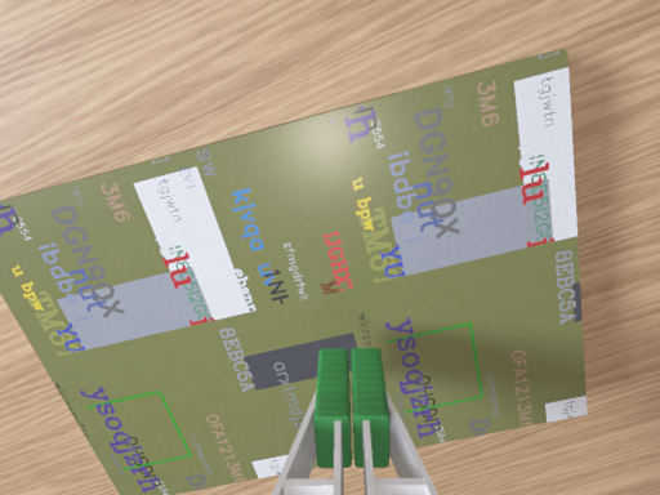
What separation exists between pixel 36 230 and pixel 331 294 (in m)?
0.103

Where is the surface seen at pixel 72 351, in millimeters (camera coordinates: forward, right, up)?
(155, -98, -39)

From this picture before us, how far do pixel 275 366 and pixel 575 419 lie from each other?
150mm

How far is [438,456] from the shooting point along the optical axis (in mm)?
205

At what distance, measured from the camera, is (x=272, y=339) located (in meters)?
0.153

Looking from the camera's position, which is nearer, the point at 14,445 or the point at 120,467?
the point at 120,467

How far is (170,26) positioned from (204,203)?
0.205 feet

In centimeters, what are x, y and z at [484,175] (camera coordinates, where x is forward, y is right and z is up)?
(13.2, 5.0, 2.3)

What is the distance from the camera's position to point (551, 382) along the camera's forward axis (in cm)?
15.9

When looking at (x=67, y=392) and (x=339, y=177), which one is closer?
(x=339, y=177)

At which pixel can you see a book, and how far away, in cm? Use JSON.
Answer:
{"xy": [304, 262], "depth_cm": 14.2}

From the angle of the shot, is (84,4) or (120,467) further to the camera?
(120,467)

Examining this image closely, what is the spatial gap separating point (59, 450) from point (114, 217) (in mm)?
145

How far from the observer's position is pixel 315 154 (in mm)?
129

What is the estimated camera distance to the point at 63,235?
0.455ft

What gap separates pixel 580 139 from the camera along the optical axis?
0.152m

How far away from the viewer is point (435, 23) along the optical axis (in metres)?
0.139

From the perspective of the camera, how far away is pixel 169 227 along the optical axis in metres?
0.138
